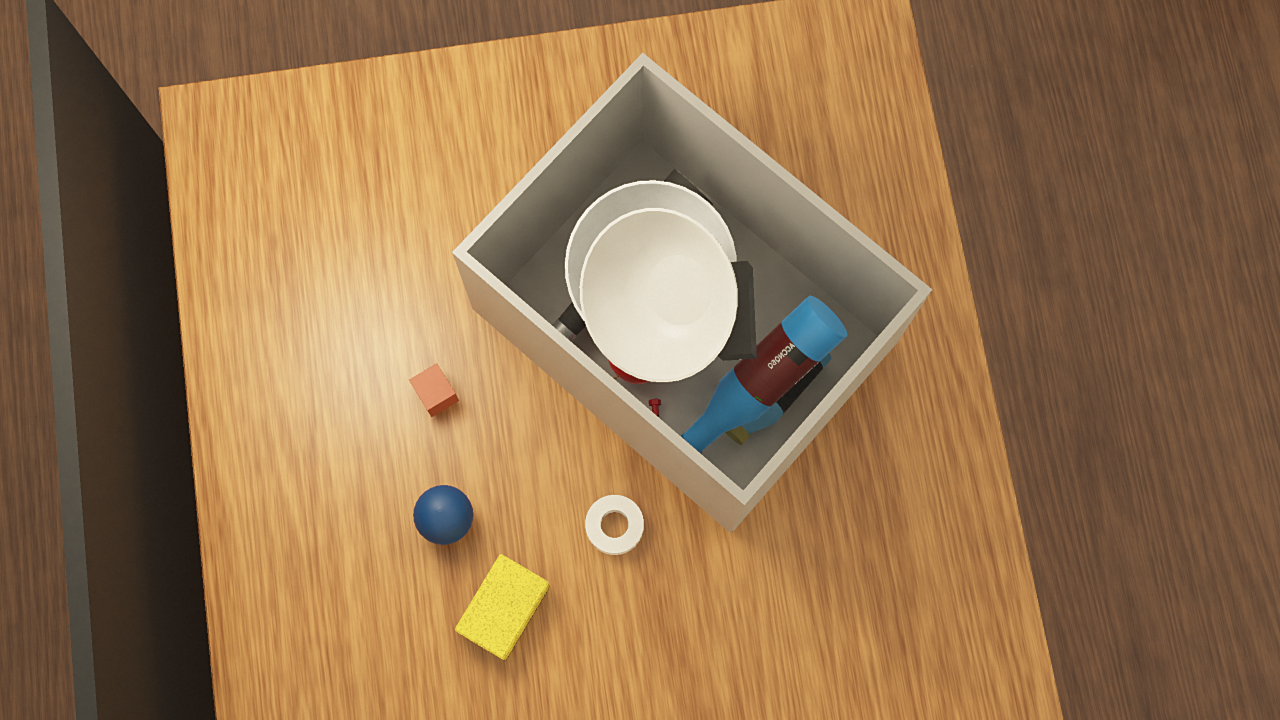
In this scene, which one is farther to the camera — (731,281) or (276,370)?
(276,370)

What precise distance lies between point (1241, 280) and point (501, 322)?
1.493m

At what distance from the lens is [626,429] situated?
1746 mm

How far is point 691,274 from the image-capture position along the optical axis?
167.1cm

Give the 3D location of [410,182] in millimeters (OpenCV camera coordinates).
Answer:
(-275, -213, 1899)

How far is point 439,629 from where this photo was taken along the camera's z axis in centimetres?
177.4

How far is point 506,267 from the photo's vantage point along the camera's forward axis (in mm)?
1815

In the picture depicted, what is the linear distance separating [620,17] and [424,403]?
1.221 m

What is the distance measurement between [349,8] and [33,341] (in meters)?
0.790

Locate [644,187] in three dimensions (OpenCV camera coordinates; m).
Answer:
(0.005, -0.186, 1.713)

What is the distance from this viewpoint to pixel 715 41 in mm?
1945

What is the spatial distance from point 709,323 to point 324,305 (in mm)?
485

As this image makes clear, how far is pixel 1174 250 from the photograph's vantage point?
270.7 centimetres

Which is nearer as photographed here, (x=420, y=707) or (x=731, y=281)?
(x=731, y=281)

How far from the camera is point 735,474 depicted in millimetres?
1814

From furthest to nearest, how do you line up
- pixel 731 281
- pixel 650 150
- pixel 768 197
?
1. pixel 650 150
2. pixel 768 197
3. pixel 731 281

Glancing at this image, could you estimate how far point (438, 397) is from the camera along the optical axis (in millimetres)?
1796
